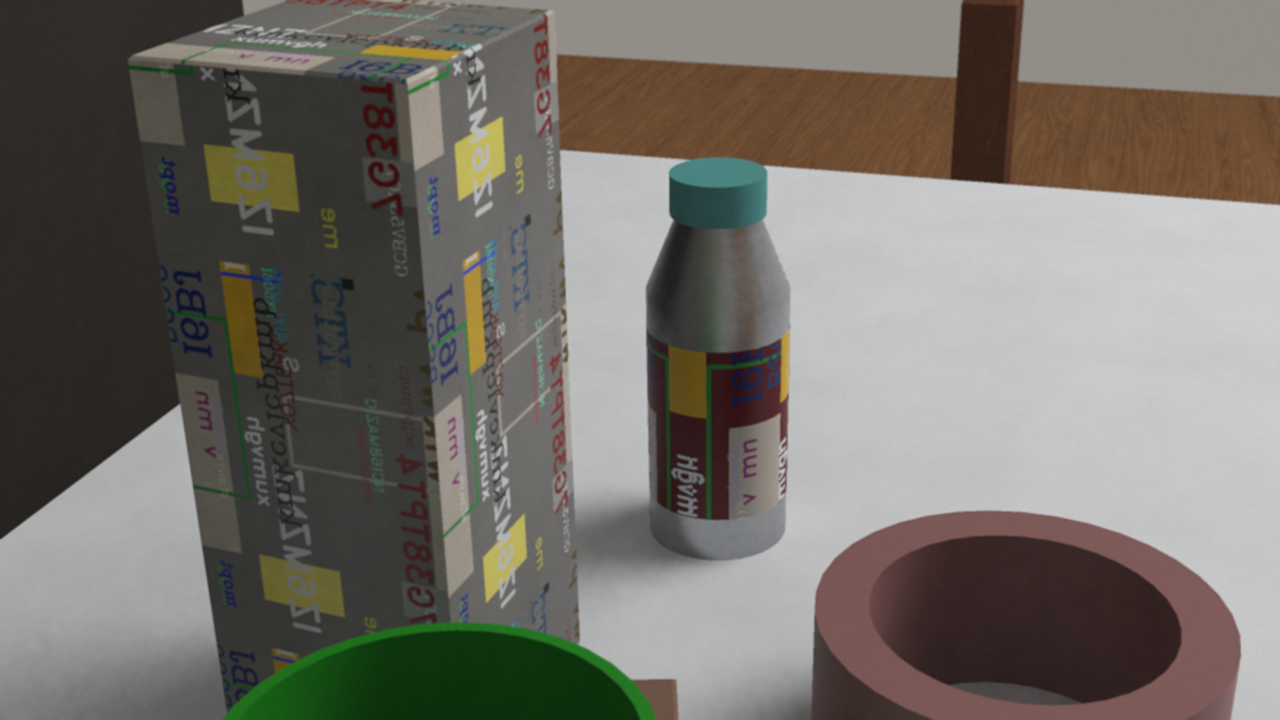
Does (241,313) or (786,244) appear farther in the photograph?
(786,244)

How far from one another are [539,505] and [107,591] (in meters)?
0.171

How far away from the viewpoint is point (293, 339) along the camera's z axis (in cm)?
36.3

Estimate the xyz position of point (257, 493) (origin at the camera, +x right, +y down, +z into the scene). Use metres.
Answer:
(-0.092, 0.032, 0.386)

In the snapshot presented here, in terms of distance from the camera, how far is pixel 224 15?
95.7 centimetres

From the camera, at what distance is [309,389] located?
0.367 metres

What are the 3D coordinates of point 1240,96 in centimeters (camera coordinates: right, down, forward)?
(165.1, -72.4, 440.3)

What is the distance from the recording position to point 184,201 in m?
0.359

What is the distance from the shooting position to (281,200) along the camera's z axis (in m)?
0.349

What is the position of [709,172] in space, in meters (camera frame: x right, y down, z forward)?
(0.021, -0.057, 0.486)

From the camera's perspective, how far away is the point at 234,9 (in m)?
0.967

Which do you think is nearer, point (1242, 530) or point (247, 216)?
point (247, 216)

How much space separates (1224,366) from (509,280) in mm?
374

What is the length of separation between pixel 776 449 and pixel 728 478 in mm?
19

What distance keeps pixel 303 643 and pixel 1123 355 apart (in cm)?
38.8

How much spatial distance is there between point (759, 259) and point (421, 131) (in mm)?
173

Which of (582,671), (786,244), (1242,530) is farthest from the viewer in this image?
(786,244)

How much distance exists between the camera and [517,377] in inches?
15.52

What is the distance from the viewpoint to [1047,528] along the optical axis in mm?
437

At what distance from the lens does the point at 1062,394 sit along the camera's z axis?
624 mm

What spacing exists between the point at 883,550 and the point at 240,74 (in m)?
0.207

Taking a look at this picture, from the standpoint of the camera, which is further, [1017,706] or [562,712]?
[1017,706]

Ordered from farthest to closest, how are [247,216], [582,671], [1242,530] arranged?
1. [1242,530]
2. [247,216]
3. [582,671]
